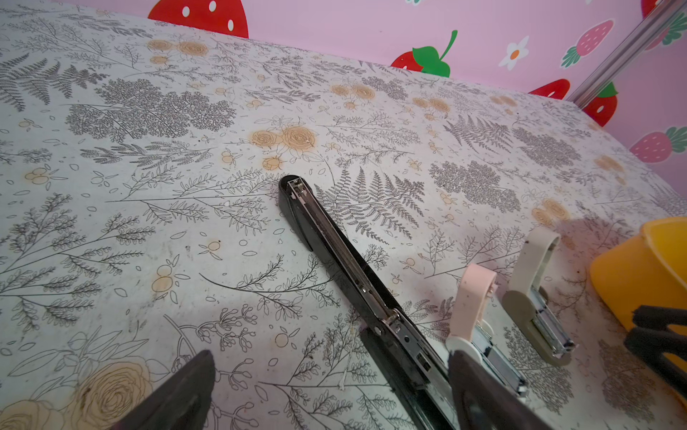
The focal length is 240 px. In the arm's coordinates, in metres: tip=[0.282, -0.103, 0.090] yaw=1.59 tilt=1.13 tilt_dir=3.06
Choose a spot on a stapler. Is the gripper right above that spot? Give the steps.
Stapler: at (526, 297)
Where the gripper would land: (305, 388)
Offset right in the image ≈ 0.188 m
Offset up in the image ≈ 0.062 m
Image right, in the arm's axes = (cos(yaw), sin(yaw)) = (cos(1.59), sin(1.59)) = (-0.019, 1.000)
Image up, in the arm's axes = (-sin(yaw), cos(yaw)) = (-1.000, -0.019)
Move = offset right × image right + offset up × image up = 0.188 × (-0.019, 1.000) + 0.062 × (-1.000, -0.019) = (-0.066, 0.187) m
Target = tip + move = (0.282, -0.103) + (-0.066, 0.187) = (0.216, 0.084) m
Length of the move = √((-0.066)² + 0.187²) = 0.198 m
Lined up (within 0.02 m)? 0.198 ≥ 0.02, so no
